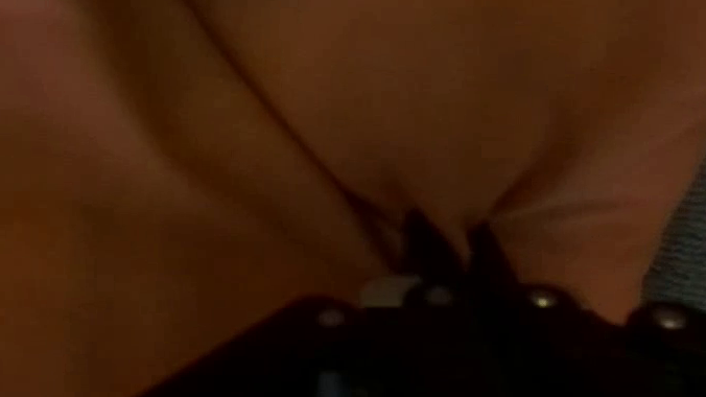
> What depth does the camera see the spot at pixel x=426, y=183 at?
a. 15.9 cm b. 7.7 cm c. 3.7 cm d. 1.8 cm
a
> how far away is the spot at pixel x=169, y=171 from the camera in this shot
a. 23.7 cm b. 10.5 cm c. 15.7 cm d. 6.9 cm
c
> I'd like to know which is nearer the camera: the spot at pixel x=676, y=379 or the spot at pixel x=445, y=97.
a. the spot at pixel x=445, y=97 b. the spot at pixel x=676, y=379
b
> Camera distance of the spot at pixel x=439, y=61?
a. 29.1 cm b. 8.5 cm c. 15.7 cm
c
